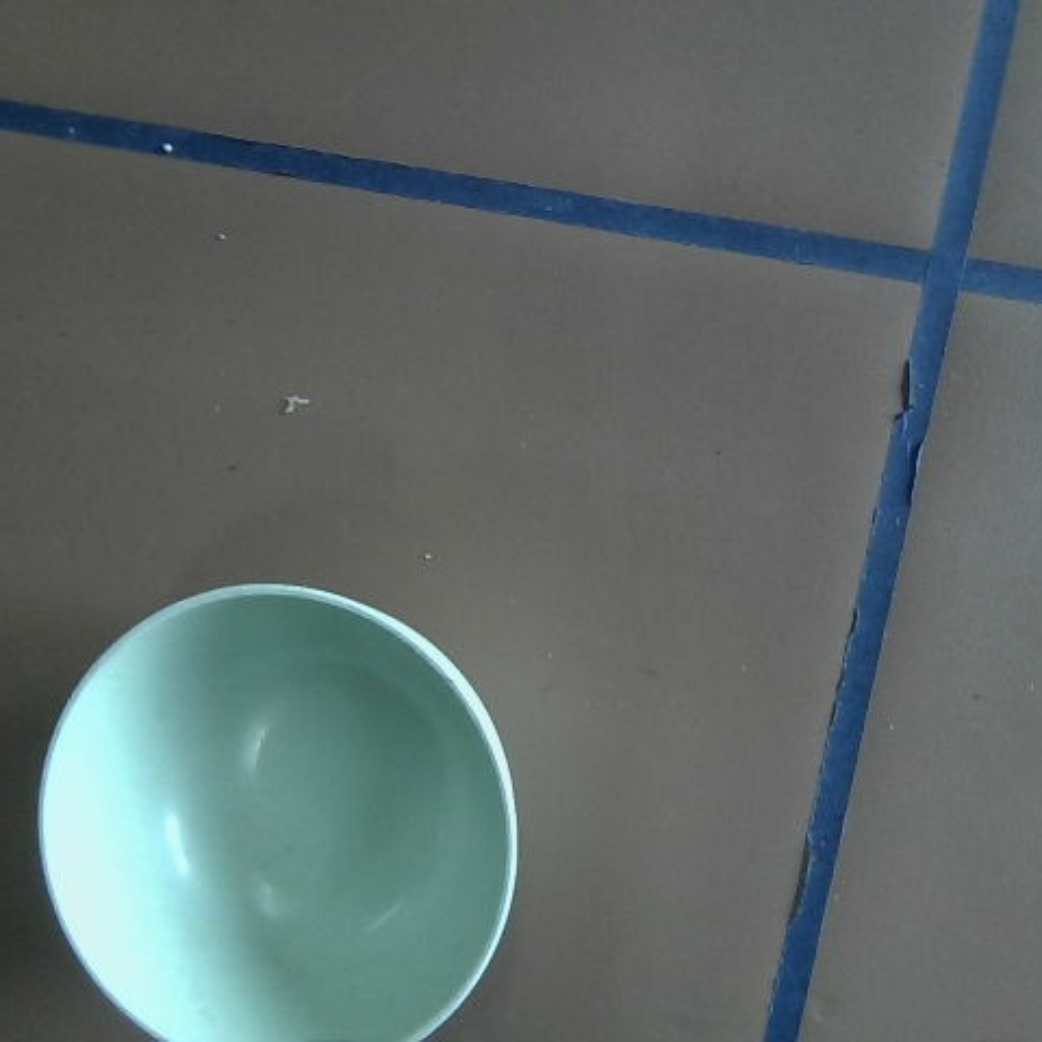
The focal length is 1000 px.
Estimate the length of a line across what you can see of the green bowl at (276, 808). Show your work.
Actual size ≈ 13.3 cm
Opposite edges: (40, 812), (513, 812)
Size in the image = 513 − 40 = 473 px
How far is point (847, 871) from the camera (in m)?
0.305
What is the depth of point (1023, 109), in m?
0.295
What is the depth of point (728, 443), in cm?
30.7
